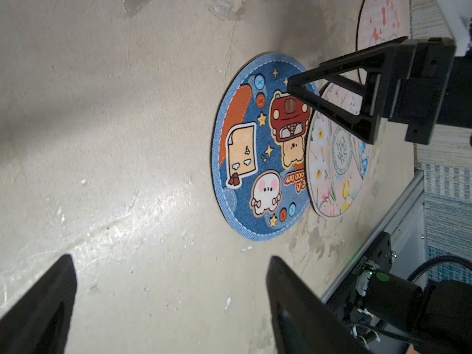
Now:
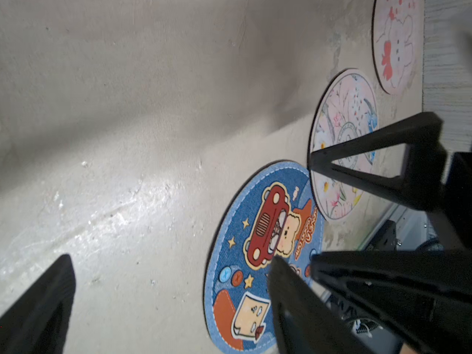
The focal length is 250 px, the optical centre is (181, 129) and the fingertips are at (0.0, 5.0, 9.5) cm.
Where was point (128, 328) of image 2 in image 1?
[123, 332]
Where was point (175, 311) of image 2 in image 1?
[167, 317]
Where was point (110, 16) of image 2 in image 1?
[107, 53]
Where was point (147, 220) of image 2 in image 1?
[140, 232]
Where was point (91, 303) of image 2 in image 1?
[89, 309]
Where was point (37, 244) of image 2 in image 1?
[42, 254]
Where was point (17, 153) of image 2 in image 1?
[26, 174]
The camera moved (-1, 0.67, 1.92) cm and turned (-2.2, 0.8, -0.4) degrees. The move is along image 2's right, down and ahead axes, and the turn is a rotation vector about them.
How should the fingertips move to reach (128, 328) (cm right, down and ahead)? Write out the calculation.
Same point in image 1: (123, 332)
Lens distortion: small
Corrected for the turn = (123, 332) rotated by (2.2, -0.8, 0.4) degrees = (120, 317)
Shift in y = 317 - 328 = -11 px
Pixels from centre = 317 - 129 = 188 px
Depth = (focal length * move down - pixels from centre * move ahead) / shift = (250 * 0.67 - 188 * 1.92) / (-11) = (167.5 - 360.96) / (-11) = -193.46 / (-11) = 17.6 cm
Right of the camera ~ -3.7 cm
Down from the camera ~ 13.2 cm
From the fingertips = (right, down, depth) - fingertips = (-3.7, 13.2, 17.6) - (0.0, 5.0, 9.5) = (-3.7, 8.2, 8.1) cm
Between the fingers? no
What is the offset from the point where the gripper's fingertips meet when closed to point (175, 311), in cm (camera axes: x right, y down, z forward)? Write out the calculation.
Same point in image 1: (167, 317)
Lens distortion: small
Corrected for the turn = (167, 317) rotated by (2.2, -0.8, 0.4) degrees = (163, 302)
Shift in x = 163 - 175 = -12 px
Pixels from centre = 163 - 181 = -18 px
Depth = (focal length * move right - pixels from centre * move ahead) / shift = (250 * (-1) - (-18) * 1.92) / (-12) = (-250 - (-34.56)) / (-12) = -215.44 / (-12) = 18.0 cm
Right of the camera ~ -0.4 cm
Down from the camera ~ 12.3 cm
From the fingertips = (right, down, depth) - fingertips = (-0.4, 12.3, 18.0) - (0.0, 5.0, 9.5) = (-0.4, 7.3, 8.5) cm
Between the fingers? no
